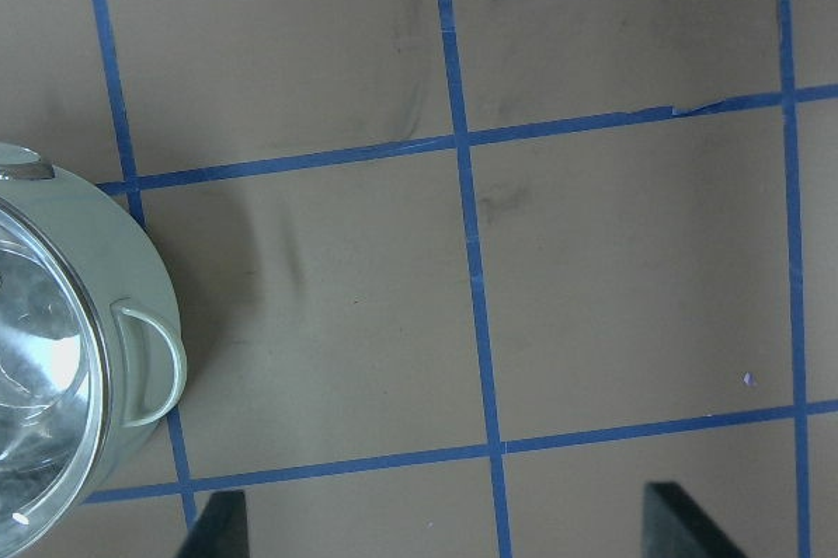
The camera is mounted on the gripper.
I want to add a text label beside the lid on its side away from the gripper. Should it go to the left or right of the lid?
Left.
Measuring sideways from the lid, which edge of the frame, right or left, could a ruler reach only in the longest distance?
Right.
